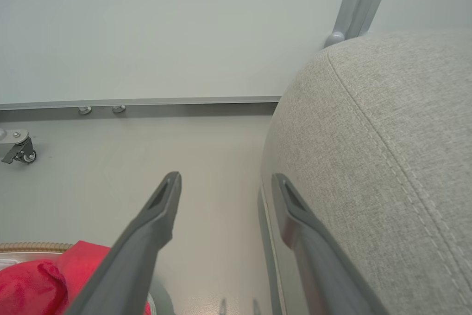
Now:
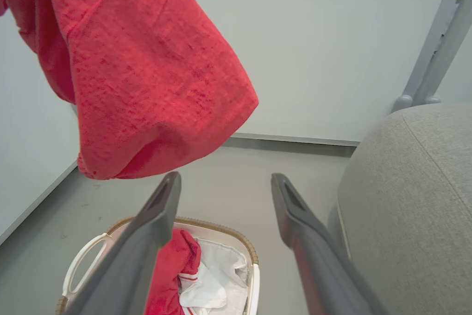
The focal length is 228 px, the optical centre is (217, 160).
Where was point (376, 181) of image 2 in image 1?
[295, 160]
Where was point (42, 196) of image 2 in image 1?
out of view
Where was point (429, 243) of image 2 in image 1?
[370, 285]
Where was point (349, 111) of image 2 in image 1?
[273, 58]
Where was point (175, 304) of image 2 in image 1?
out of view
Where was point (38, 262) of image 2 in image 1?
out of view
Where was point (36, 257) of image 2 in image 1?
out of view
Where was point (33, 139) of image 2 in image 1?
out of view
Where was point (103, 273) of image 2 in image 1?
on the gripper
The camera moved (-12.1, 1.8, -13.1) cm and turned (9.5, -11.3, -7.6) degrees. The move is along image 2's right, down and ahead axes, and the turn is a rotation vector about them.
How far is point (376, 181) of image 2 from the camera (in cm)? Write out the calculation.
Same point in image 1: (295, 160)
Lens distortion: small
Corrected for the turn = (295, 160) rotated by (-9.5, 11.3, 7.6) degrees = (348, 215)
Disparity in y = 215 − 181 = 34 px
Pixels from centre = 215 − 160 = 55 px
Depth = (focal length × move down − pixels from centre × move ahead) / disparity = (228 × 1.8 − 55 × (-13.1)) / 34 = (410.4 − (-720.5)) / 34 = 1130.9 / 34 = 33.3 cm
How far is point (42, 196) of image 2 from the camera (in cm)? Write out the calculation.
Same point in image 1: out of view, so can't triangulate
Depth ≈ 60.5 cm
